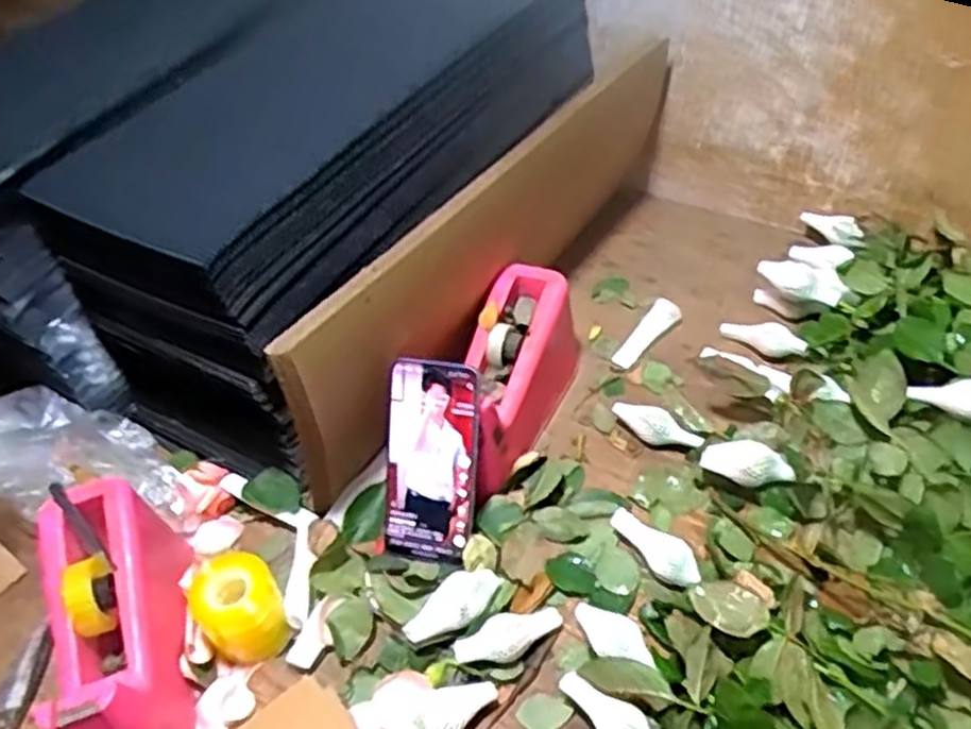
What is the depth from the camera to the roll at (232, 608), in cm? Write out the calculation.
Edges: (212, 556), (264, 660)
True size across the line of sight ≈ 8.7 cm
Size in pixels = √((264 − 212)² + (660 − 556)²) = 116 px
Focal length ≈ 820 px
Depth = focal length × true size / size in pixels = 820 × 8.7 / 116 = 61.5 cm
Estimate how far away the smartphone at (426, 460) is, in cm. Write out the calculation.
Edges: (436, 360), (427, 559)
True size across the line of sight ≈ 15.8 cm
Size in pixels = √((436 − 427)² + (559 − 360)²) = 199 px
Depth = focal length × true size / size in pixels = 820 × 15.8 / 199 = 65.1 cm
